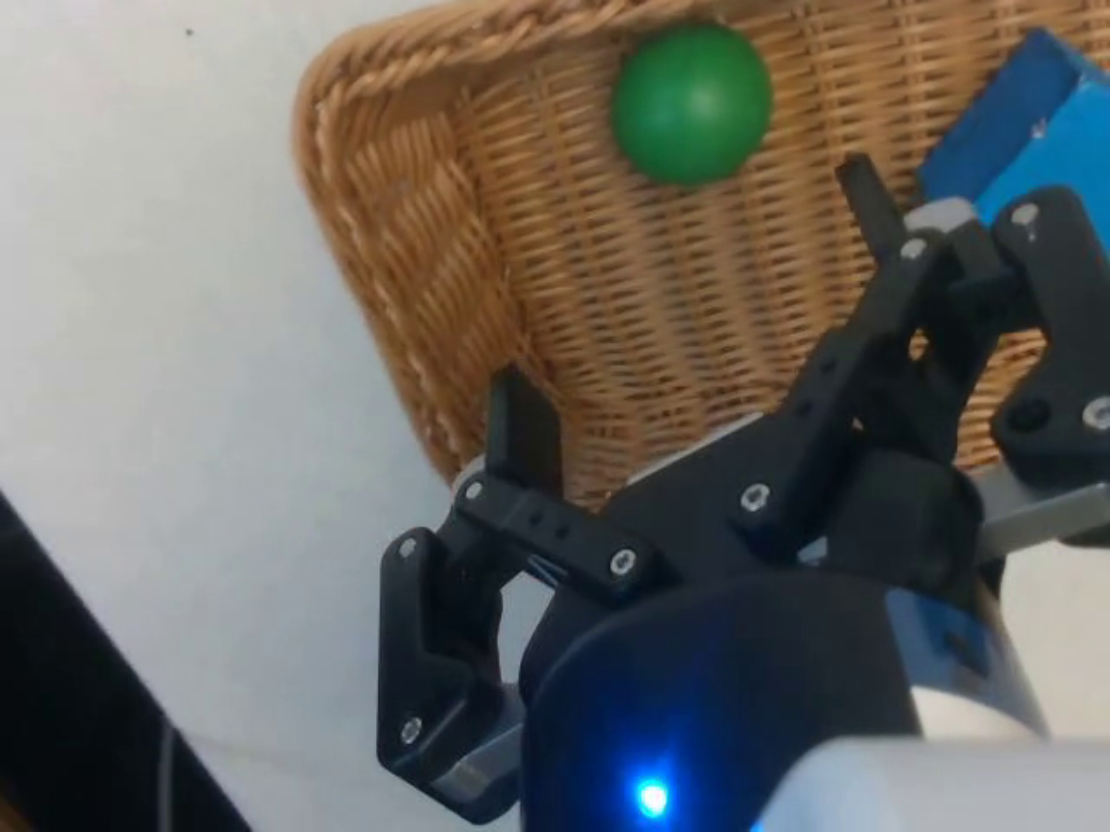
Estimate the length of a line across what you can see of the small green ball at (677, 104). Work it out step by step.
Physical size ≈ 4.5 cm
Edge pixels: (611, 104), (772, 104)
Apparent size = 772 − 611 = 161 px
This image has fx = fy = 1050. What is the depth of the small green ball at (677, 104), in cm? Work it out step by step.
Distance = focal length × physical size ÷ apparent size = 1050 × 4.5 ÷ 161 = 29.3 cm
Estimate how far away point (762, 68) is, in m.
0.293
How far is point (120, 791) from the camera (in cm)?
69.0
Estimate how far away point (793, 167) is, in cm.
32.3
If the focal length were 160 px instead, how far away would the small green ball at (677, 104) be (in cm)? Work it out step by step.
Distance = focal length × physical size ÷ apparent size = 160 × 4.5 ÷ 161 = 4.5 cm
